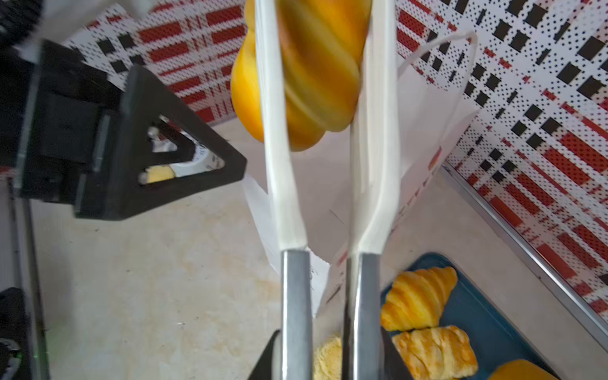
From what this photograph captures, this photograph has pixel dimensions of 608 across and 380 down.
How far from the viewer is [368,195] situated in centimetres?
7.9

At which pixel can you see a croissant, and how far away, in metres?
[417, 298], 0.362 metres

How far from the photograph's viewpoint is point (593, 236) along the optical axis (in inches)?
15.10

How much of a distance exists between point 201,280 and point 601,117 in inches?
24.17

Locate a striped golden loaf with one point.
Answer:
[310, 70]

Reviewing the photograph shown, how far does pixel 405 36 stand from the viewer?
0.540 metres

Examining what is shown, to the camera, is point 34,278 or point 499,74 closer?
point 499,74

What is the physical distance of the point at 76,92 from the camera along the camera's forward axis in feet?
0.420

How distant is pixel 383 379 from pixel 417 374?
0.333 metres

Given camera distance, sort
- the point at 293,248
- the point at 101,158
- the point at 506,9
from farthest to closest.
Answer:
the point at 506,9
the point at 101,158
the point at 293,248

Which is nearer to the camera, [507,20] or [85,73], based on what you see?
[85,73]

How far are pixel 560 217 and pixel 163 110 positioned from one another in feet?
1.935

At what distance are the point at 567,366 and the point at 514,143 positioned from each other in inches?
13.25

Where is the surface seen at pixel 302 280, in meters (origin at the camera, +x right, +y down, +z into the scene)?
(0.000, 0.022, 0.069)

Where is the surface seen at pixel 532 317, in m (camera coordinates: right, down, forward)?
(0.371, 0.193, 0.391)

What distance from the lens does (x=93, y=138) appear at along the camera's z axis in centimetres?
12.7

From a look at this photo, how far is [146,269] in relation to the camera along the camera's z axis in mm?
444

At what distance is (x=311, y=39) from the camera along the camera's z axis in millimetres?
88

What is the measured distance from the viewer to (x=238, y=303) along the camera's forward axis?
0.415 metres
